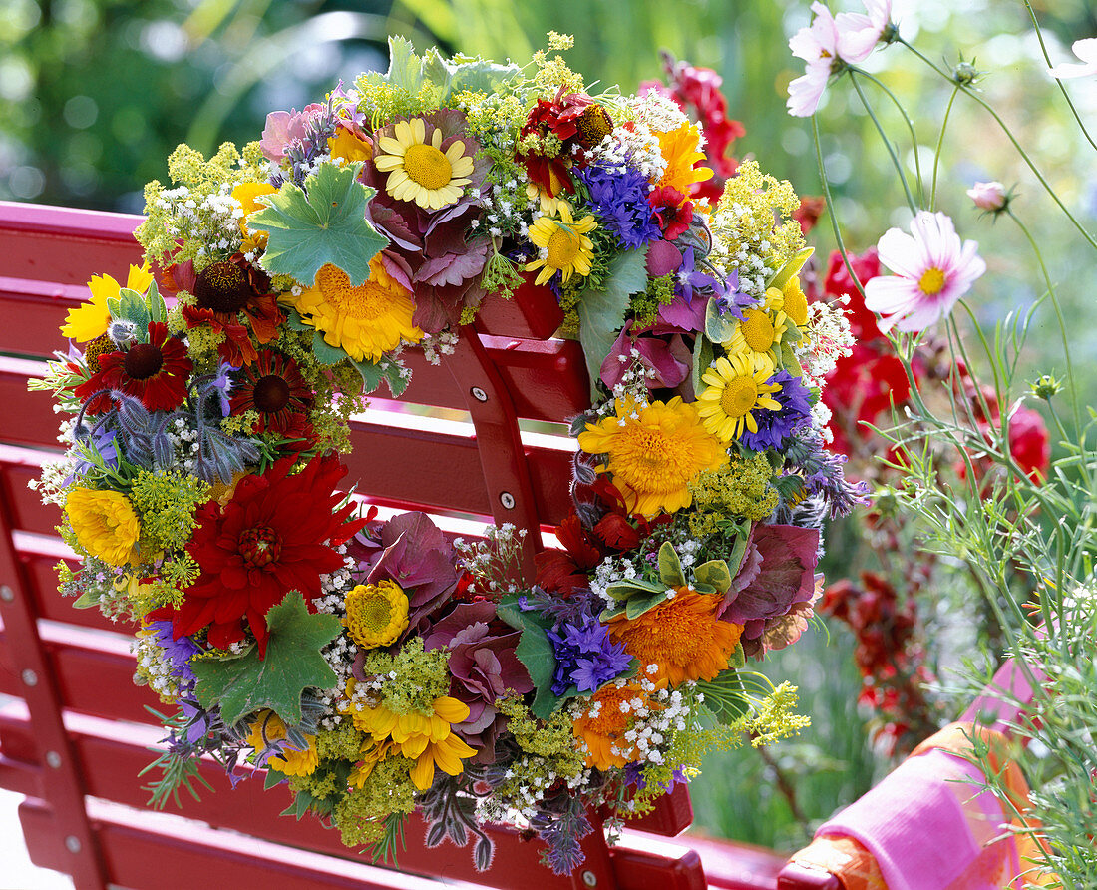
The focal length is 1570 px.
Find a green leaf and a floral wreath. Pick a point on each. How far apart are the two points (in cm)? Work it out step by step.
Green leaf: at (609, 308), depth ≈ 69.1 cm
Floral wreath: at (394, 594), depth ≈ 70.8 cm
Difference across the image ≈ 15.9 cm
Depth difference = 70.8 - 69.1 = 1.7 cm
Total distance = √(difference across the image² + depth difference²) = √(15.9² + 1.7²) = 16.0 cm
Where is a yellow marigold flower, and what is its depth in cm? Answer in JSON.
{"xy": [654, 452], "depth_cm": 69.3}
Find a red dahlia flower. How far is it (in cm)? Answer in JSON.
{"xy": [261, 550], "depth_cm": 68.1}
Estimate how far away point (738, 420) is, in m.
0.695
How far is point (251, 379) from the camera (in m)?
0.710
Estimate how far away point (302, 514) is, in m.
0.688
